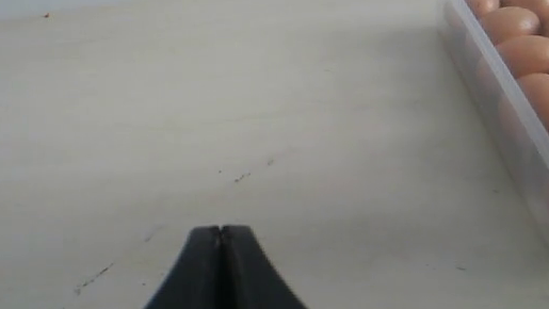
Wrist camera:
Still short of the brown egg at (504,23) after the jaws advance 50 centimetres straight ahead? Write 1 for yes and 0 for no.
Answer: 0
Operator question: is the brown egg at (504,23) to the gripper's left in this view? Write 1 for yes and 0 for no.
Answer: 0
